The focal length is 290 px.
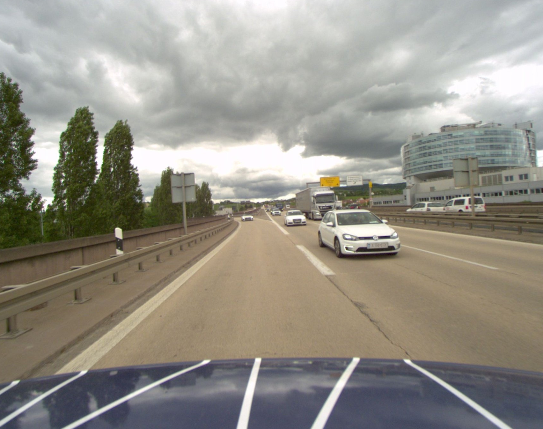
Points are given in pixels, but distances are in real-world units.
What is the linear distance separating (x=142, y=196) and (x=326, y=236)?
32.7 meters

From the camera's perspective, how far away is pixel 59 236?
77.5 ft

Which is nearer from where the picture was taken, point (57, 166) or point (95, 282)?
point (95, 282)

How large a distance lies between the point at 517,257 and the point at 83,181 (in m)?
29.9

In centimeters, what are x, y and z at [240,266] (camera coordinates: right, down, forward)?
(-96, 158, 885)

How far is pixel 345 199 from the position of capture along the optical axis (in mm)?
70621

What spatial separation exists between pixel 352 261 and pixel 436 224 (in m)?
12.3

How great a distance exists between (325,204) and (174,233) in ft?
77.2

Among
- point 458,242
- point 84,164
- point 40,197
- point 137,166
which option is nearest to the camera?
point 458,242

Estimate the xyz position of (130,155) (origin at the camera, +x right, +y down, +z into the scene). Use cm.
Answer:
(-1746, -724, 3495)

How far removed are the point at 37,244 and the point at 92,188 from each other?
920 cm

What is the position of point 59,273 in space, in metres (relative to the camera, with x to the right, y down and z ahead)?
(-4.40, 1.23, 5.80)

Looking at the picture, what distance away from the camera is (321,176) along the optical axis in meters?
69.2

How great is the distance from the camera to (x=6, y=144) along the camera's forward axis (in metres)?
16.3

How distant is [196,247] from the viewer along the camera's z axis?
1328 centimetres

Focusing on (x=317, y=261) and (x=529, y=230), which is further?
(x=529, y=230)

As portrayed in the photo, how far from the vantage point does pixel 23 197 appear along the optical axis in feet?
55.7

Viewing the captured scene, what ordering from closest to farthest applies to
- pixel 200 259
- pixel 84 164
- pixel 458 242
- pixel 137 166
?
pixel 200 259
pixel 458 242
pixel 84 164
pixel 137 166

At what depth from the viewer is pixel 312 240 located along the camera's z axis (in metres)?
13.2

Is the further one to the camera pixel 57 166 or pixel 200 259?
pixel 57 166

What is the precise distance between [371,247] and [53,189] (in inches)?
1057

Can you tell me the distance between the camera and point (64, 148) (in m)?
25.3

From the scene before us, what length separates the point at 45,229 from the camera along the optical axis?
23276 mm
